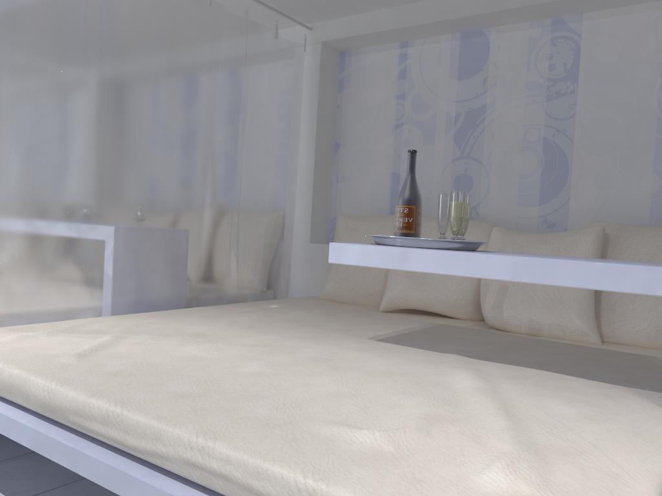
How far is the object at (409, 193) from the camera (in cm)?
190.5
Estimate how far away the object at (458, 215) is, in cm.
176.6
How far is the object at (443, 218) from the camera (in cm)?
185.9
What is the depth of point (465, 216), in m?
1.792
